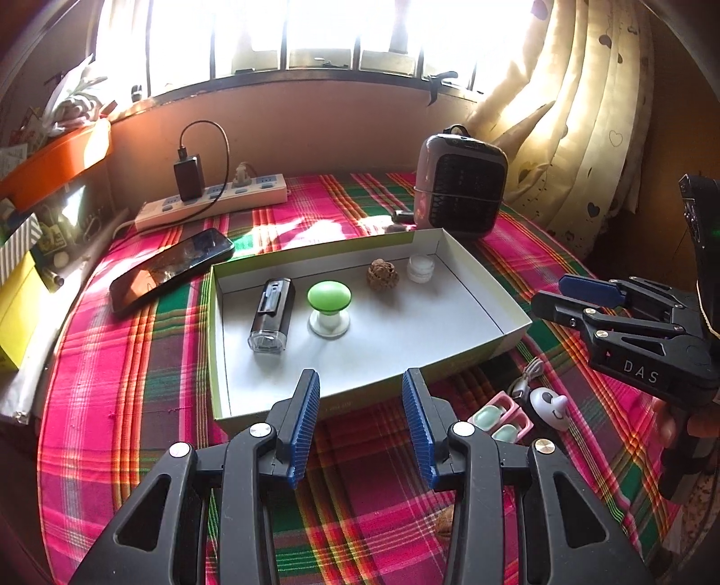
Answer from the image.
[request] Which has fewer pixel columns between it and the image's left edge: the phone or the green lid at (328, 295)?
[reply] the phone
[request] Looking from the camera, where would a wedge on the phone stop it from drifting sideways into the walnut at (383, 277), right or left?
[reply] right
